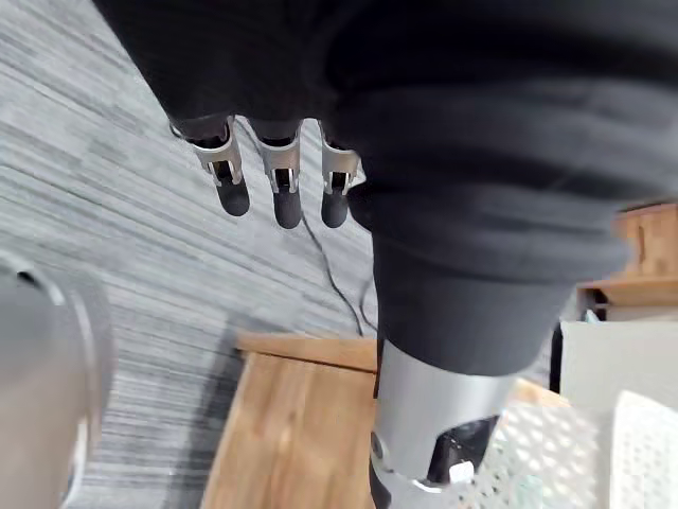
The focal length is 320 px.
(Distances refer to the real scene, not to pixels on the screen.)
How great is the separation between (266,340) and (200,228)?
236 millimetres

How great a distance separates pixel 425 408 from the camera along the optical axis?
0.068 meters

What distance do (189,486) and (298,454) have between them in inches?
11.24

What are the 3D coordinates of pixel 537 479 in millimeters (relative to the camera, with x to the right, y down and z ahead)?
(126, 141, 211)

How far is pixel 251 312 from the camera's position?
24.54 inches

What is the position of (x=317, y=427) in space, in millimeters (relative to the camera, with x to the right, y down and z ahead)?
(-34, 191, 377)

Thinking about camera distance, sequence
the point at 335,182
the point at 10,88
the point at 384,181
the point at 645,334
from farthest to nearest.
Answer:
the point at 645,334 > the point at 10,88 > the point at 335,182 > the point at 384,181

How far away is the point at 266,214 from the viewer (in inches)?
26.10

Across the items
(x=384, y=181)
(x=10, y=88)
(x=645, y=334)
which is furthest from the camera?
(x=645, y=334)

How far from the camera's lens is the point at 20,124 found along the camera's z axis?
1.467 ft

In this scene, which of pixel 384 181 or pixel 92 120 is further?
pixel 92 120

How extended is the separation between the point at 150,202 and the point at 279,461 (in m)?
0.448

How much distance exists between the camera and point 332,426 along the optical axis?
0.358 metres

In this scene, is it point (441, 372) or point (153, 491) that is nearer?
point (441, 372)

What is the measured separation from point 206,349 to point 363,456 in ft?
1.218

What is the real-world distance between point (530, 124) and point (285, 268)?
65.2 centimetres

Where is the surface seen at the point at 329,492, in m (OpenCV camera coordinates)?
(-0.017, 0.229, 0.325)

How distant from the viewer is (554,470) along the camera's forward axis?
0.209 meters

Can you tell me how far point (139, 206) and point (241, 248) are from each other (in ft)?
0.580

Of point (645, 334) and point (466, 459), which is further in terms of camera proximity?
point (645, 334)

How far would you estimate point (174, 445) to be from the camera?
52.4cm

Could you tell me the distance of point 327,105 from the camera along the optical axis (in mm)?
66

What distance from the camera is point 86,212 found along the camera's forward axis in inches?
19.01
